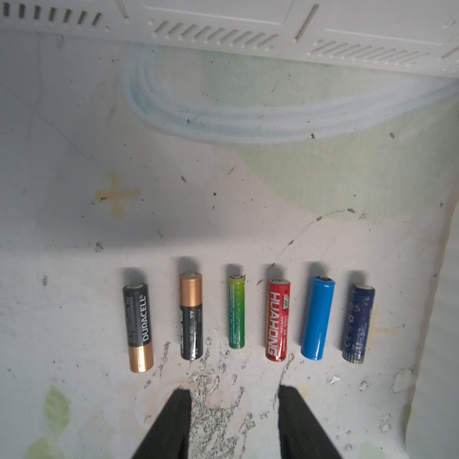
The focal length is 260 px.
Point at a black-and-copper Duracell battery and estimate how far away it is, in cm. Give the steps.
Position in the image: (136, 290)
Opposite edges: (134, 283), (142, 372)
Span in pixels = √((142 − 134)² + (372 − 283)²) = 89 px
Physical span ≈ 5.1 cm
Distance from the camera = focal length × physical span ÷ span in pixels = 260 × 5.1 ÷ 89 = 14.9 cm
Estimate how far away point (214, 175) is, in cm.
15.0
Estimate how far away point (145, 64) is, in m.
0.136
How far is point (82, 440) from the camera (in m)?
0.169
